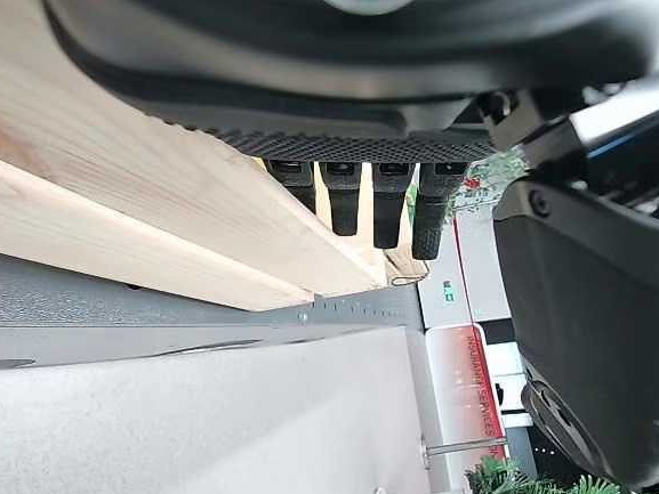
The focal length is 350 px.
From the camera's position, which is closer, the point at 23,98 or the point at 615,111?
the point at 615,111

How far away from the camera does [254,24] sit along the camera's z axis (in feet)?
0.153

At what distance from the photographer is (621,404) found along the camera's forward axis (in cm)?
5.8

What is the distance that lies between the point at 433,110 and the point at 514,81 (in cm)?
1.2

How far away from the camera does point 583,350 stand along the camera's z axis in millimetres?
57

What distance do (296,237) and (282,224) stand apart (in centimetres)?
1.7

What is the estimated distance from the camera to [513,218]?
62 mm

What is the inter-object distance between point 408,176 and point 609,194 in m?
0.071

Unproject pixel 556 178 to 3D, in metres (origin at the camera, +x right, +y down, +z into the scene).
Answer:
(0.037, -0.011, 0.055)

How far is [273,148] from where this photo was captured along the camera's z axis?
0.083 m

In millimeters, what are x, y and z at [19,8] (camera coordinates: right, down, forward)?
(-57, -44, 70)

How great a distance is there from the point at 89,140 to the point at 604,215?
4.65 inches

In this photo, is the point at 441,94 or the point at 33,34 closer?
the point at 441,94

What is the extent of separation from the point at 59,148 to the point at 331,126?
83 millimetres

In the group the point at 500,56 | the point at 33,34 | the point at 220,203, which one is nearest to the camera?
the point at 500,56

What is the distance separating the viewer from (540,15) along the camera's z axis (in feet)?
0.129

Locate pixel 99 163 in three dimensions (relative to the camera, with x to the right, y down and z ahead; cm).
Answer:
(-6.6, -2.4, 10.7)

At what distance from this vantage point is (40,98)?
0.088 metres

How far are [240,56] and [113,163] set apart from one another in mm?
75

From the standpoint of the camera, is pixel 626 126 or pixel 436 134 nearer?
pixel 626 126

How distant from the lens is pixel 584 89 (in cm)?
4.9

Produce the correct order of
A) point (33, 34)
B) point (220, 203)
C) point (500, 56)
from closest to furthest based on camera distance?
point (500, 56), point (33, 34), point (220, 203)

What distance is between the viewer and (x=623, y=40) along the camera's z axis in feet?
0.131
